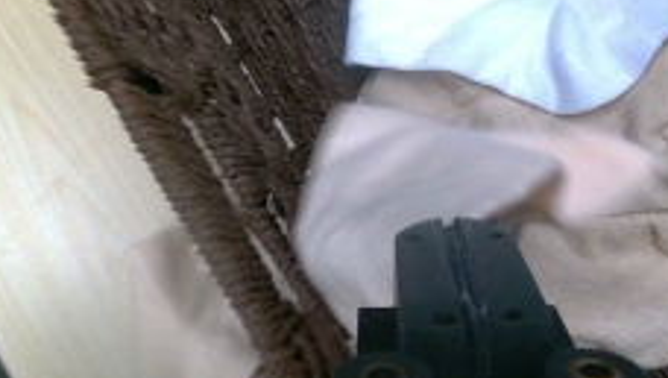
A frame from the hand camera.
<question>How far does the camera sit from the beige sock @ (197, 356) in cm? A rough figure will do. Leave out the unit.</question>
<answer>26</answer>
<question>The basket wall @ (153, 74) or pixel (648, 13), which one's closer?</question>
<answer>basket wall @ (153, 74)</answer>
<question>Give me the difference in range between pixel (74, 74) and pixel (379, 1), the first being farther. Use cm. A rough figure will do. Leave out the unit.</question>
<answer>5</answer>
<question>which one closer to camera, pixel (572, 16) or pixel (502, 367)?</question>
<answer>pixel (502, 367)</answer>
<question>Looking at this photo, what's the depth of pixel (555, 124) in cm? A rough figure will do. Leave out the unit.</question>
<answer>24</answer>
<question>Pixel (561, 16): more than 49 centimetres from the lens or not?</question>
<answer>no</answer>
